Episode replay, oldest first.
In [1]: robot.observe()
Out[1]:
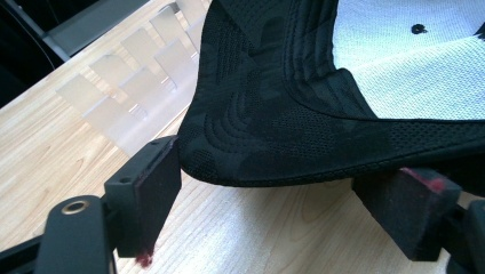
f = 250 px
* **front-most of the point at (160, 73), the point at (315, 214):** The point at (315, 214).
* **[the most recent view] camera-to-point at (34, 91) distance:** 37.9 cm.
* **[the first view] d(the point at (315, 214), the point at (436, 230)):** 10.5 cm.
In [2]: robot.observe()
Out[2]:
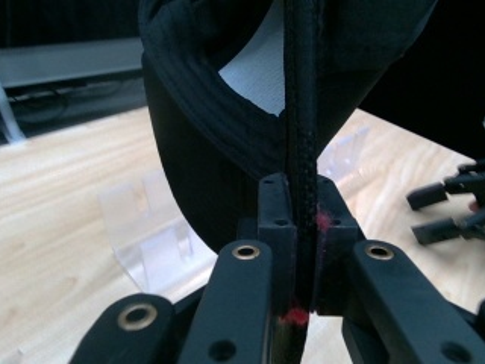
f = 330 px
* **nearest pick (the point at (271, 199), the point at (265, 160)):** The point at (271, 199).
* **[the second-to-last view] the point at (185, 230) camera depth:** 18.6 cm.
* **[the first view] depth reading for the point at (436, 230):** 6.6 cm.
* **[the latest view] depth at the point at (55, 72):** 160.7 cm.
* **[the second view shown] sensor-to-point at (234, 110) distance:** 12.3 cm.
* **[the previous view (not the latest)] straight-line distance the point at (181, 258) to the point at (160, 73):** 15.6 cm.
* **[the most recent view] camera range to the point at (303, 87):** 7.5 cm.
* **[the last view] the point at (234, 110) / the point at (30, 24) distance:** 188.6 cm.
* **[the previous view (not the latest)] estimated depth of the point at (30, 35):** 145.7 cm.
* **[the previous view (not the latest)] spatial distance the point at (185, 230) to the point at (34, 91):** 36.7 cm.
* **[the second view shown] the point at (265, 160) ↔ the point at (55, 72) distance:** 180.9 cm.
